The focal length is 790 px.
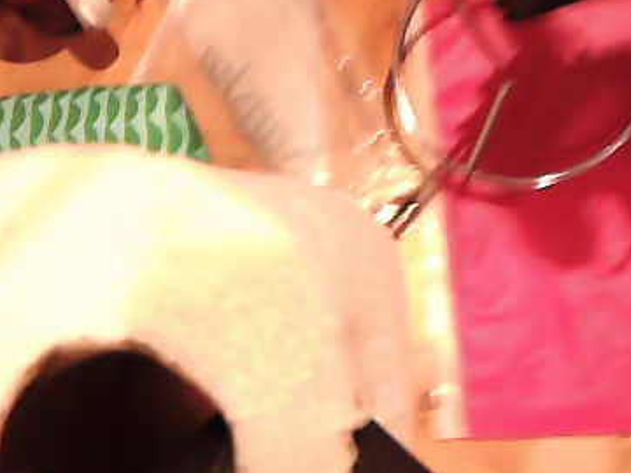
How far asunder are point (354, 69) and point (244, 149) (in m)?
0.083

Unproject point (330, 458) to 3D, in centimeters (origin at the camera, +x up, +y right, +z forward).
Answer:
(-2.9, 0.2, 10.4)

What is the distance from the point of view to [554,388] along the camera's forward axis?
0.413 meters

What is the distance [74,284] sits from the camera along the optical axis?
10.3 centimetres

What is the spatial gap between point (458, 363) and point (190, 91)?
0.230 meters

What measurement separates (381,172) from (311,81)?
2.88 inches

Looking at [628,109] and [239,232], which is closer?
[239,232]

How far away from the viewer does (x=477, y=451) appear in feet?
1.343

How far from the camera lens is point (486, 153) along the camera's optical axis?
1.504 feet

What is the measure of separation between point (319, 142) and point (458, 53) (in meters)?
0.098

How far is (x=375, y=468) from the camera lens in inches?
4.11

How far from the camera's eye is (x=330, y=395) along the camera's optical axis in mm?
105

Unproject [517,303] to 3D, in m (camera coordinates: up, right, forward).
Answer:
(-0.036, 0.107, 0.429)

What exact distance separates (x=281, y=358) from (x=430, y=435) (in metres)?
0.327

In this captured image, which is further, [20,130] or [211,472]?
[20,130]

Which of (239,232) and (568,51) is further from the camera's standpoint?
(568,51)

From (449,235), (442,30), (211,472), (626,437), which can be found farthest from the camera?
(442,30)

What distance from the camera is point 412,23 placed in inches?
19.26

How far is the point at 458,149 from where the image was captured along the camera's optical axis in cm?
46.1

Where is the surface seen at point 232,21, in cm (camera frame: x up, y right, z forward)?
(13.6, -5.3, 50.1)

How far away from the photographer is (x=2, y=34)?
521 mm

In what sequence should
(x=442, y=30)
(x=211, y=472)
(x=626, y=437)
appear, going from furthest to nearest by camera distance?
1. (x=442, y=30)
2. (x=626, y=437)
3. (x=211, y=472)
